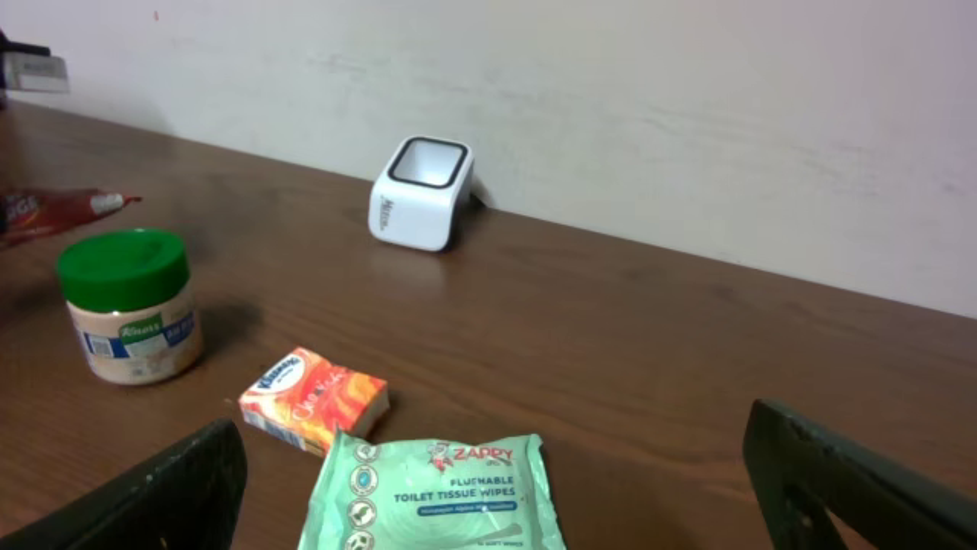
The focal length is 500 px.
Suppose a half-photo thumbnail must include the red wrapper. Which half, left or right, should it show?
A: right
B: left
Answer: B
If someone wants the gripper to back off from the white scanner, which way, left or right, should they move it in the camera's view?
A: left
B: right
Answer: B
Imagine looking back at the camera from the far side of the scene. Would the red wrapper be on your right or left compared to the pale green tissue packet at (425, 494)?
A: right
B: left
Answer: A
Using a heat-style depth colormap where near is light and far is dark, would the red wrapper or the white scanner be the darker patch? Choose the red wrapper or the white scanner.
A: the red wrapper
B: the white scanner
Answer: B
